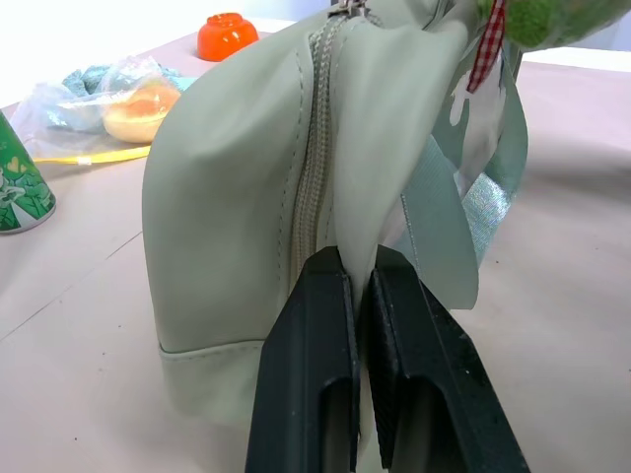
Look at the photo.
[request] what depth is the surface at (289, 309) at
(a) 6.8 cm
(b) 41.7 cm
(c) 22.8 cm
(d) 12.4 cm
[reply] a
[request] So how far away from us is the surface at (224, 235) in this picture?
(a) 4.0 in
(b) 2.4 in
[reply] a
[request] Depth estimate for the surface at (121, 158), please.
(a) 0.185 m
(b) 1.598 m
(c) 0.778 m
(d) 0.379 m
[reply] d
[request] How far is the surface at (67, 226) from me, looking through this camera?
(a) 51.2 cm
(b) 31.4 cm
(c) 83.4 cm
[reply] b
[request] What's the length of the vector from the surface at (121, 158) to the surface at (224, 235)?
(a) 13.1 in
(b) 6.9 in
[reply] a
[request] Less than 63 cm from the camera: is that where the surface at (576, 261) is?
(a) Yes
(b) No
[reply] a
